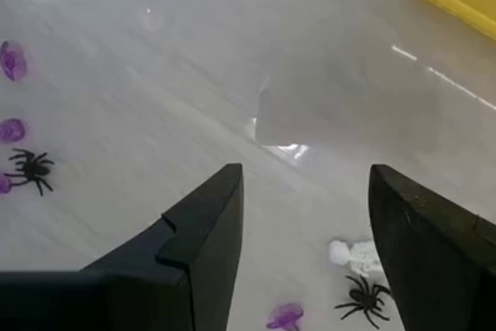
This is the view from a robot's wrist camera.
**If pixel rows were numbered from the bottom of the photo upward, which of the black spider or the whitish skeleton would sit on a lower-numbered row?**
The whitish skeleton

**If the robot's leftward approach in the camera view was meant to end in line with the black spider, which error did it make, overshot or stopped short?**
Stopped short

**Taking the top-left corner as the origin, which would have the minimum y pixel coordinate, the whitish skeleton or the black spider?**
The black spider

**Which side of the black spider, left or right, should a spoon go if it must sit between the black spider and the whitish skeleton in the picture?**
Right

